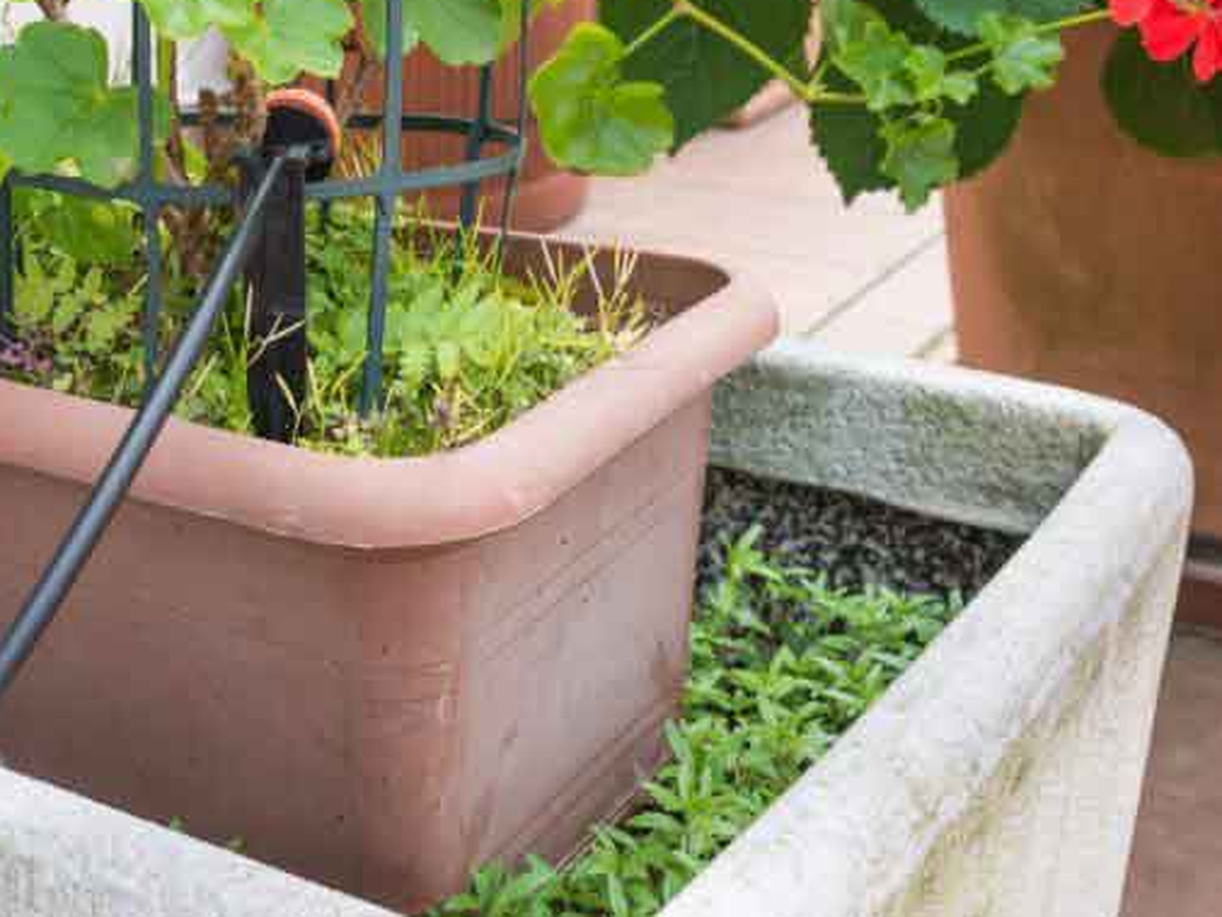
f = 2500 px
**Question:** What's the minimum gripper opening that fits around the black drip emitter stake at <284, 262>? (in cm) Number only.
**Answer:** 1.7

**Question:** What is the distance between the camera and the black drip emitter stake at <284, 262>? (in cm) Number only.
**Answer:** 74.8

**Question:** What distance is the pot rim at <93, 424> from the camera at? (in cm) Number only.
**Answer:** 73.8

